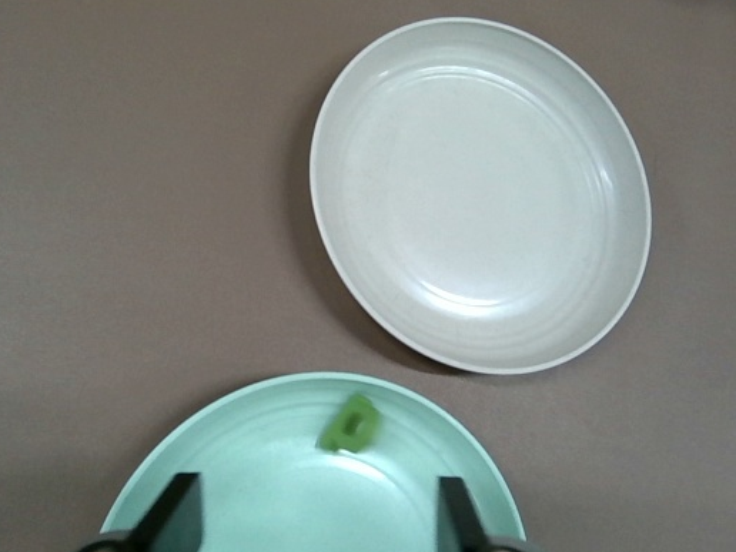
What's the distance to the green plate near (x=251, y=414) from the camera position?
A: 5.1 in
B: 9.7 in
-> B
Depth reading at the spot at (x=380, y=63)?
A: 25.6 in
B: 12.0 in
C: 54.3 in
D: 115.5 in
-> B
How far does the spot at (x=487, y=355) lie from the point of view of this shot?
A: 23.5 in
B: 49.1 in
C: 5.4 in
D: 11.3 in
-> D
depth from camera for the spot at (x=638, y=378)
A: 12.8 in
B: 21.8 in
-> A
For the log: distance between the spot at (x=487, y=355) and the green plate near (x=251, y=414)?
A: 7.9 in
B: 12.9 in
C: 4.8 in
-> C
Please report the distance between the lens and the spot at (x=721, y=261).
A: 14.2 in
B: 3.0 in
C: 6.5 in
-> A
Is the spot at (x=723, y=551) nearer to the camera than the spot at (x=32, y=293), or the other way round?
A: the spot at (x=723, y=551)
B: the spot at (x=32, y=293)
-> B
